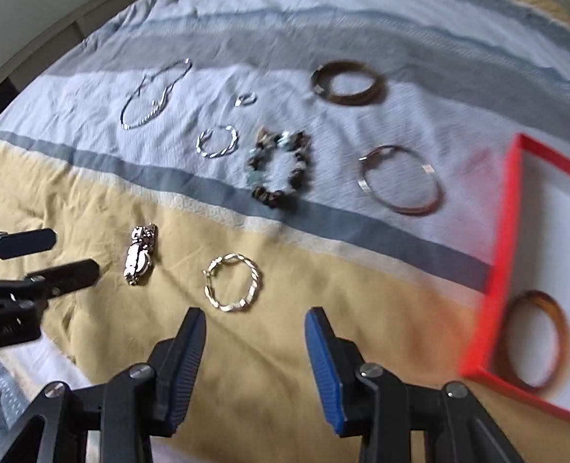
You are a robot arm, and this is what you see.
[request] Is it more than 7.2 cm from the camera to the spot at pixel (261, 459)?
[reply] yes
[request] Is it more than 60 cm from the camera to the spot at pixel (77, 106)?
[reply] no
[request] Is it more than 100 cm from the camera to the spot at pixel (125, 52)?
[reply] no
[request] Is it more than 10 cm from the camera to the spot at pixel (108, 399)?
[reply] no
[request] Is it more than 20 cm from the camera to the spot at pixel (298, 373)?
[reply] no
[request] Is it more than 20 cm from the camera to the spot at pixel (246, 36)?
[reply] yes
